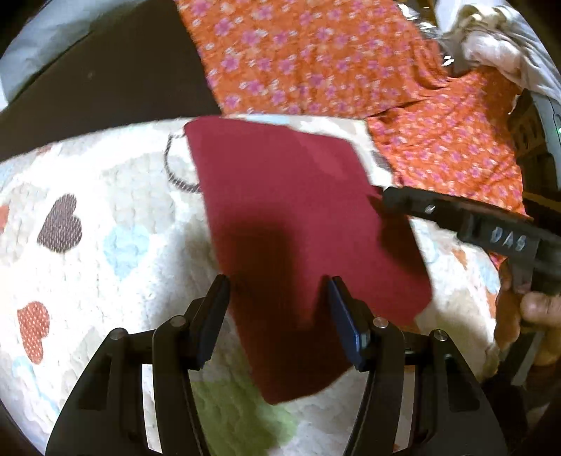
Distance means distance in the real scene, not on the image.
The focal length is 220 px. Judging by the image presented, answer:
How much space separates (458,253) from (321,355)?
0.409 m

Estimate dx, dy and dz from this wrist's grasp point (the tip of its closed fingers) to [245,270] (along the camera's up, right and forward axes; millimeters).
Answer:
(8, -21, 11)

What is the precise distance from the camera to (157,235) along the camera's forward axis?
0.589 feet

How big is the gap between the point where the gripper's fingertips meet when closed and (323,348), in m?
0.048

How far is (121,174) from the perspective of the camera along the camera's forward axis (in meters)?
0.205

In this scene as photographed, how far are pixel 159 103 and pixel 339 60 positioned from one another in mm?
385

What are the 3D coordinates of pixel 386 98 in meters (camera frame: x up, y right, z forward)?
(0.370, 0.303, 0.466)

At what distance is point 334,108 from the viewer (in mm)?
479

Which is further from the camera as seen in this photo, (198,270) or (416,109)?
(416,109)

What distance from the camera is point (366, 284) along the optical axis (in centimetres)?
13.8

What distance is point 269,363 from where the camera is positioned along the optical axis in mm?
111

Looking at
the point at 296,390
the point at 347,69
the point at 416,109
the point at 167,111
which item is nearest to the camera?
the point at 296,390

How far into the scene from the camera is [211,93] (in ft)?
1.096

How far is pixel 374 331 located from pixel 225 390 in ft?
0.377

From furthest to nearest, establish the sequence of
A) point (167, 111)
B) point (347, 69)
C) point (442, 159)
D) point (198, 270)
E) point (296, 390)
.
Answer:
point (442, 159), point (347, 69), point (167, 111), point (198, 270), point (296, 390)

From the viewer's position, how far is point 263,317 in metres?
0.126

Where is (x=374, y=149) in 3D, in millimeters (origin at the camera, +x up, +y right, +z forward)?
(193, 229, 451)

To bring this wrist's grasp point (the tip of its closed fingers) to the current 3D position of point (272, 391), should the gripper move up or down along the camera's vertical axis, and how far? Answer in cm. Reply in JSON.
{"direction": "down", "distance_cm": 5.9}

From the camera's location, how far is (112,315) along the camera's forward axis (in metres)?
0.128

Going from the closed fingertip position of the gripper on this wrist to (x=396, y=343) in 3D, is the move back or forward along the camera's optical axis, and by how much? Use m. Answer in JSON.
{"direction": "back", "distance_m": 0.069}

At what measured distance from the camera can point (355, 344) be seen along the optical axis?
0.070m

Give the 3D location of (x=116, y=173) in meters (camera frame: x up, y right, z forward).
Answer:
(0.069, -0.197, 0.203)

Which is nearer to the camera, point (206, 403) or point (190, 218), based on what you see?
point (206, 403)

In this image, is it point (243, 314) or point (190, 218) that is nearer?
point (243, 314)

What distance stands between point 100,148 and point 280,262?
300 mm

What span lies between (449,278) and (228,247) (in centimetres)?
36.3

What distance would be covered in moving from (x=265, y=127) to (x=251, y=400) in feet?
0.844
